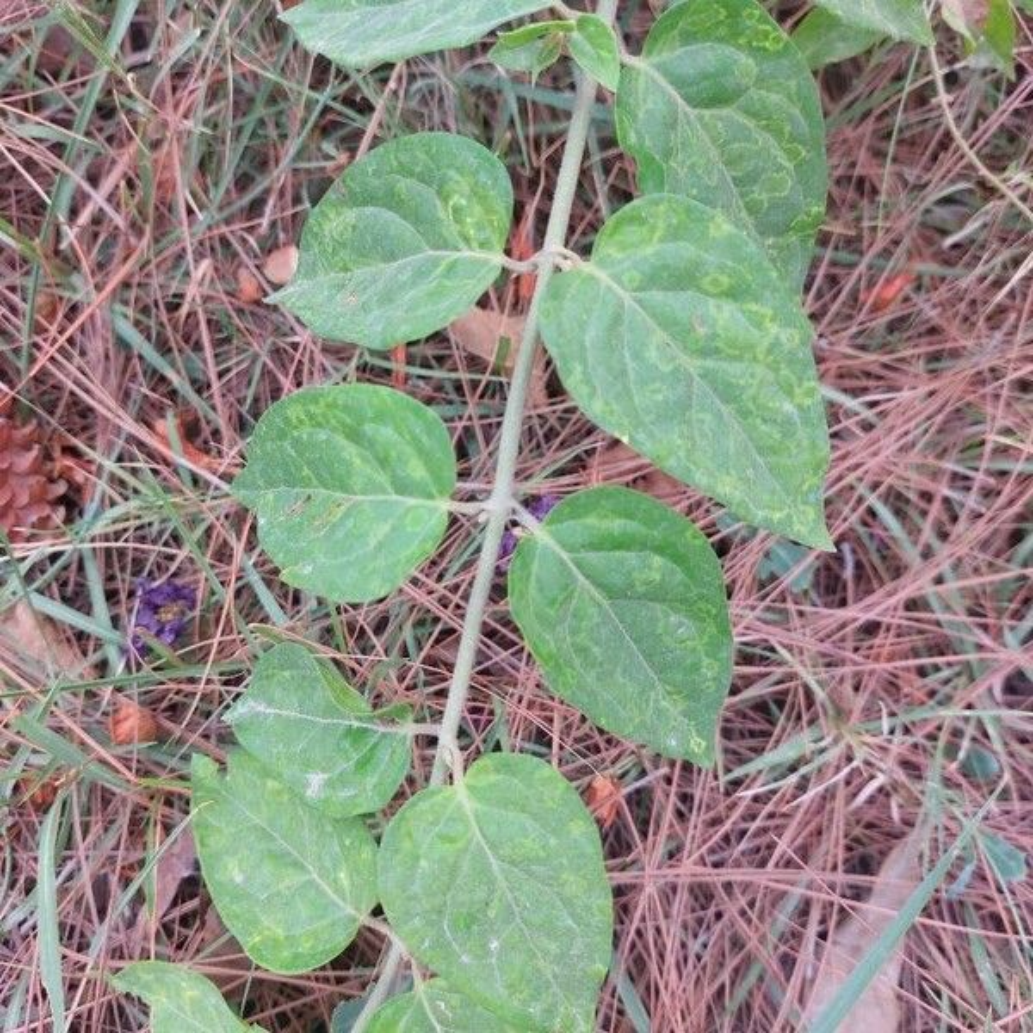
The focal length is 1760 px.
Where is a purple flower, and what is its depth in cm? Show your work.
Position in the image: (160, 613)
Opposite edges: (133, 653), (181, 582)
Size in the image = √((181 - 133)² + (653 - 582)²) = 86 px
Actual size ≈ 2.1 cm
Distance from the camera = focal length · actual size / size in the image = 1760 · 2.1 / 86 = 43.0 cm
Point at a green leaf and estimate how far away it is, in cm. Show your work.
Position in the image: (698, 360)
Opposite edges: (605, 226), (828, 546)
Size in the image = √((828 - 605)² + (546 - 226)²) = 390 px
Actual size ≈ 7.2 cm
Distance from the camera = focal length · actual size / size in the image = 1760 · 7.2 / 390 = 32.5 cm
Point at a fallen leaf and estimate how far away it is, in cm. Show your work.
Position in the image: (500, 345)
Opposite edges: (462, 315), (548, 396)
Size in the image = √((548 - 462)² + (396 - 315)²) = 118 px
Actual size ≈ 2.9 cm
Distance from the camera = focal length · actual size / size in the image = 1760 · 2.9 / 118 = 43.3 cm
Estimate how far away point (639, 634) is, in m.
0.342
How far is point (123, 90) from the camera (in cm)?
43.0
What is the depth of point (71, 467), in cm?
43.2
